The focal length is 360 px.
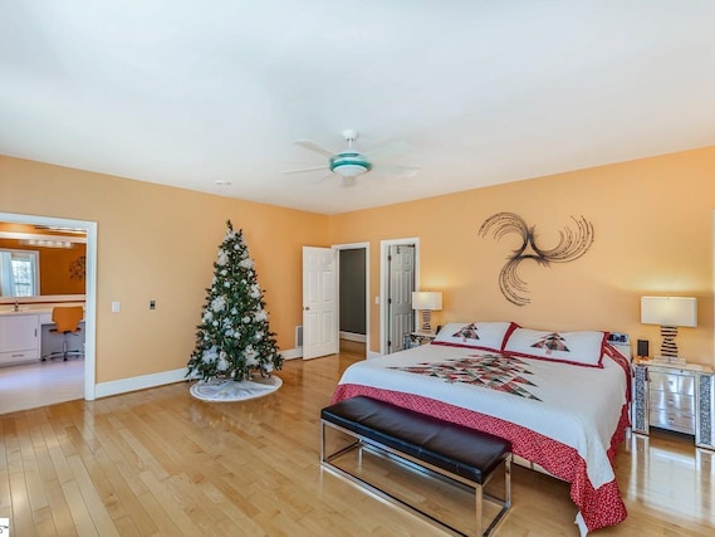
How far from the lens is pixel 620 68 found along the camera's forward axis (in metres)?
2.23

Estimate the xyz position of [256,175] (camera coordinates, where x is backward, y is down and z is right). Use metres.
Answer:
(-4.45, -1.16, -1.26)

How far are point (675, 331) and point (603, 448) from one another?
2.20 m

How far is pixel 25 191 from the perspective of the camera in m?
3.88

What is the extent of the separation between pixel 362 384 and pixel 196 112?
270cm

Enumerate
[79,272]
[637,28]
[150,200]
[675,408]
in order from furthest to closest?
[79,272] > [150,200] > [675,408] > [637,28]

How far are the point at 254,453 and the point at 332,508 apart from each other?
1005 millimetres

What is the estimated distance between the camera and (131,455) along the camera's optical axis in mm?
2973

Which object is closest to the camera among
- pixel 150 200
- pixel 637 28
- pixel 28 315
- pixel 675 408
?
pixel 637 28

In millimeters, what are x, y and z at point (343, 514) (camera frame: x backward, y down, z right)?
(-2284, 1566, -90)

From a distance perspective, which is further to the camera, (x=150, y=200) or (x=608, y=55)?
(x=150, y=200)

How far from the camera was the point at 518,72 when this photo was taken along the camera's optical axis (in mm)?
2270

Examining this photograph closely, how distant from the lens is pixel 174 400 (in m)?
4.33

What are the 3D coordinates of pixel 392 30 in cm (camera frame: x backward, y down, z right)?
(-189, -125, 18)

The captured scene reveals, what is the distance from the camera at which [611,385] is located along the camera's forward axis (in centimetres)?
302

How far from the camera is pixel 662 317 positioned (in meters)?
3.45

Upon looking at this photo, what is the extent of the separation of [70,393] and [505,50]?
5.85 meters

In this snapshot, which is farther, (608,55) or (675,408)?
(675,408)

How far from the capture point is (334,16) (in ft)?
5.85

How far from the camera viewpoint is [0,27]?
1.84m

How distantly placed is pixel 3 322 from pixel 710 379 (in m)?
9.13

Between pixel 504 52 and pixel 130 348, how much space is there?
5127 mm

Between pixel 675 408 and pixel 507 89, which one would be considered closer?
pixel 507 89
